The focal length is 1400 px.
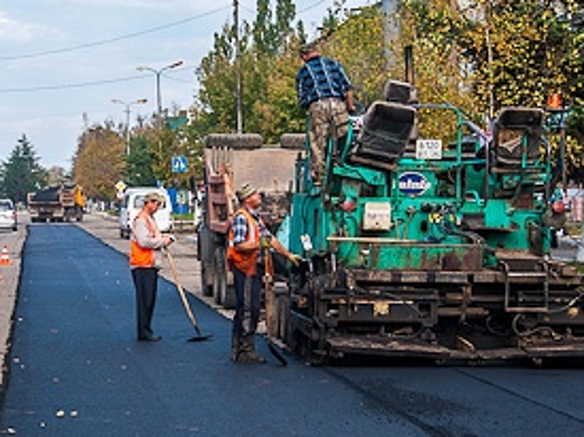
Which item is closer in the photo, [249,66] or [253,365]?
[253,365]

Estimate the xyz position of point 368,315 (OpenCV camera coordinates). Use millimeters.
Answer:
(768, 973, 14152)

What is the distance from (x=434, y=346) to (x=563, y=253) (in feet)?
86.4

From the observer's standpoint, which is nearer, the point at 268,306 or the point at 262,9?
the point at 268,306

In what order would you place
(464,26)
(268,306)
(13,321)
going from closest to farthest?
1. (268,306)
2. (13,321)
3. (464,26)

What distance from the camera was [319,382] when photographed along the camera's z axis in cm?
1332

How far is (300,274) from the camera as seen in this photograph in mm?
16737

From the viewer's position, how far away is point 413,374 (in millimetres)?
13859

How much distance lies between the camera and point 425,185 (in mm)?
15586

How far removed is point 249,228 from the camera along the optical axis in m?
15.3

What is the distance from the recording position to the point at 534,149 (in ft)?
51.4

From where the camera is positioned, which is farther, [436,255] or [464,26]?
[464,26]

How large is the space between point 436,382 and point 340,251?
2.35 m

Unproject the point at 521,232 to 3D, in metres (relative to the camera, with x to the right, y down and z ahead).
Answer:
(2.55, 0.15, 15.69)

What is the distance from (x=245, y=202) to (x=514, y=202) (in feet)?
9.93

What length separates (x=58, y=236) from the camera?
61245mm

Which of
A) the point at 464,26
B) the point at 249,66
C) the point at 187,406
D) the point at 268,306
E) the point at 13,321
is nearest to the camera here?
the point at 187,406

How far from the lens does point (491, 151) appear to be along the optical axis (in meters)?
15.7

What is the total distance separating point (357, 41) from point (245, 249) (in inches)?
903

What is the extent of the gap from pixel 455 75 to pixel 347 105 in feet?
31.8

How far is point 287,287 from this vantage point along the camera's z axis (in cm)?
1655

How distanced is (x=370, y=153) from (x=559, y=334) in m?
2.79

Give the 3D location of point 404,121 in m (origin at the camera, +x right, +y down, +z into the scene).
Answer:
(1.21, -1.04, 15.06)
